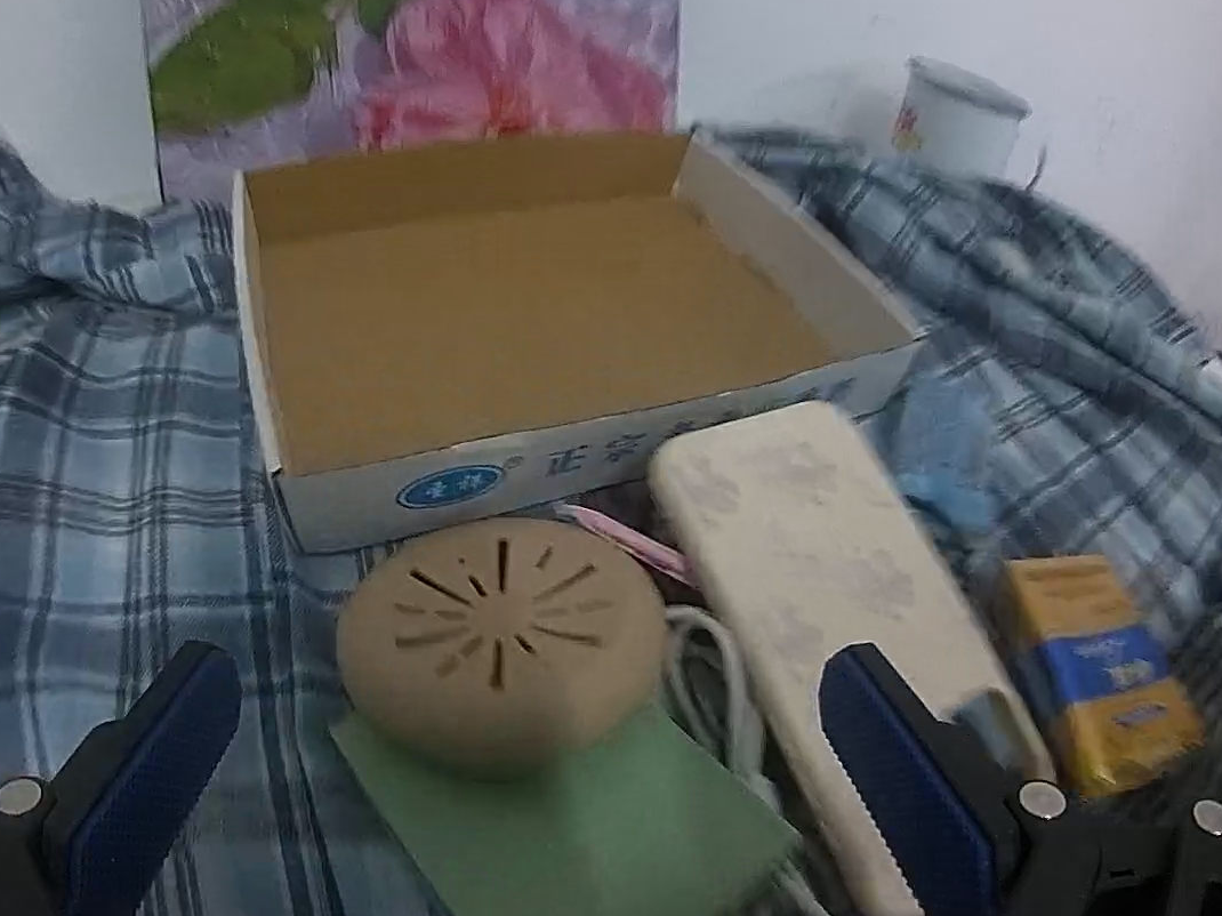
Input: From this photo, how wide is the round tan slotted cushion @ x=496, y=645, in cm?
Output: Something like 7.7 centimeters.
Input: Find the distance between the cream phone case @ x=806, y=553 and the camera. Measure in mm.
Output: The camera is 172 millimeters from the cream phone case @ x=806, y=553.
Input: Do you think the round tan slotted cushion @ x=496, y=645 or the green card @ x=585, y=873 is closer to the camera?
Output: The green card is closer to the camera.
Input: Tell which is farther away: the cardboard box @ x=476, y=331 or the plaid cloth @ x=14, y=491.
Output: The cardboard box is deeper.
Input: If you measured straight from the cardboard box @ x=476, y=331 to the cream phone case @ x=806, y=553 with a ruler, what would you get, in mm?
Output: That's roughly 156 millimeters.
